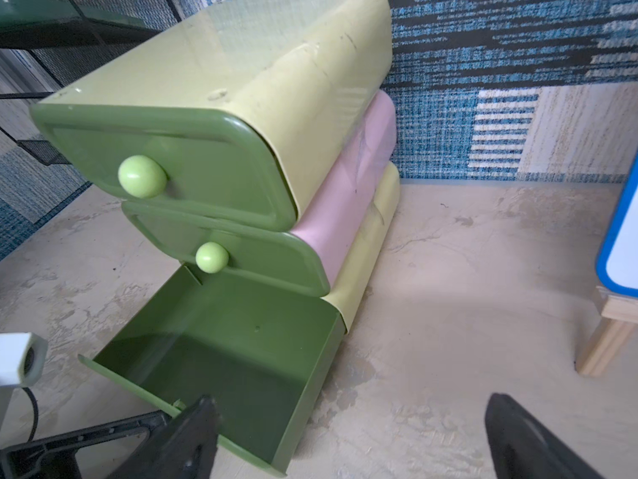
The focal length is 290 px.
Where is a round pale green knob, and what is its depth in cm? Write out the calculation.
Position in the image: (142, 175)
Edge pixels: (127, 192), (156, 162)
Apparent size = sqrt((156 - 127)^2 + (192 - 162)^2) = 42 px
Physical size: about 2.4 cm
Distance from the camera = focal length * physical size / apparent size = 290 * 2.4 / 42 = 16.6 cm
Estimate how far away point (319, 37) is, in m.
0.18
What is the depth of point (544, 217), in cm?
35.4
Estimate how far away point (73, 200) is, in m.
0.63
